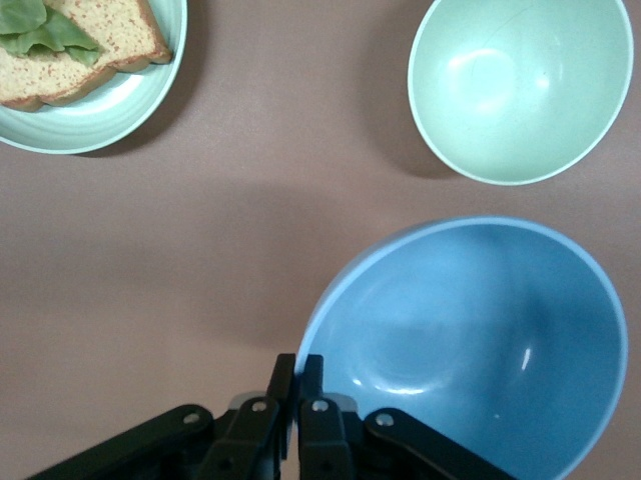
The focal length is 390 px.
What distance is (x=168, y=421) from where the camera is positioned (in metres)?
0.109

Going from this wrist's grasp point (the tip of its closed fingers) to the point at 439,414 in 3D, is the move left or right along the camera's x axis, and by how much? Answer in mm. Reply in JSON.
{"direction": "right", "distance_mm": 68}

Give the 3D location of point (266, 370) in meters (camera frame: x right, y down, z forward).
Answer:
(-0.050, 0.112, 0.344)

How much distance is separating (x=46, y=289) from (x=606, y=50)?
0.454 m

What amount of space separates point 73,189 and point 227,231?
129 millimetres

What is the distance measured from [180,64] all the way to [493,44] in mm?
229

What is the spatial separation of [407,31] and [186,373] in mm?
334

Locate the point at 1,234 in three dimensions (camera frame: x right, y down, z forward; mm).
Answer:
(-269, -8, 321)

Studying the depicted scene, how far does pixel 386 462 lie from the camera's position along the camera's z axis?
0.105 meters

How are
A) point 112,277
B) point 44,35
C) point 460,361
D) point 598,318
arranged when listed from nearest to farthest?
1. point 598,318
2. point 460,361
3. point 44,35
4. point 112,277

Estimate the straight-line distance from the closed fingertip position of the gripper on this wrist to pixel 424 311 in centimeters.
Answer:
7.1

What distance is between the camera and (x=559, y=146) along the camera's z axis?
26.0 cm

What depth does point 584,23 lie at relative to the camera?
24.3cm

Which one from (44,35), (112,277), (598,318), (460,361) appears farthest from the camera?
(112,277)

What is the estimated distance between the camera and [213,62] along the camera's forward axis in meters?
0.288

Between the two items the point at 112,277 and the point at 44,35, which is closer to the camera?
the point at 44,35

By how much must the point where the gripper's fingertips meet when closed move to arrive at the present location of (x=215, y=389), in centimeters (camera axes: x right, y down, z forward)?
(-8.7, 6.9, 18.5)

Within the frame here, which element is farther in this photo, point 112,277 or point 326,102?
point 112,277

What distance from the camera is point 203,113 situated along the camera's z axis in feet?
0.972

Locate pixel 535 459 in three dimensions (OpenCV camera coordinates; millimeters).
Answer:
(91, 92, 165)

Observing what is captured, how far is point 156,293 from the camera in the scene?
330 mm

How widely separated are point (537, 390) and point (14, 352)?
41.3cm

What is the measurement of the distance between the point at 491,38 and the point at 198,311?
0.310 m

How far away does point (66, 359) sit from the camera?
0.346 metres

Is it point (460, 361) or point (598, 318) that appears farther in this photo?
point (460, 361)

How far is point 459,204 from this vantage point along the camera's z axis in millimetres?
309

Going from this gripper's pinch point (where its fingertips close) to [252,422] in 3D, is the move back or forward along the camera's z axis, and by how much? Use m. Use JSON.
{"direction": "back", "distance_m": 0.055}
